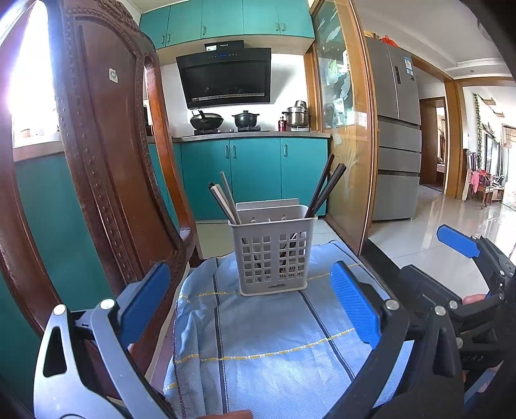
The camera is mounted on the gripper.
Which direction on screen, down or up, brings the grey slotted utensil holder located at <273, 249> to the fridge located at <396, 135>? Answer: up
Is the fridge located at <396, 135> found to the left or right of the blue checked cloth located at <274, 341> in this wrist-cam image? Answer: right
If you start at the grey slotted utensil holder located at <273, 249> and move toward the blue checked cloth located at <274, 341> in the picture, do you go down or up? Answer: down
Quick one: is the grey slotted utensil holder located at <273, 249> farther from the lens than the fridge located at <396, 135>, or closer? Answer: closer
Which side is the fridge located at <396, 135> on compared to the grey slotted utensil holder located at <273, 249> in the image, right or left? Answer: right
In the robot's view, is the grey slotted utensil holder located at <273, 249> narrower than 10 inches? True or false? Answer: true
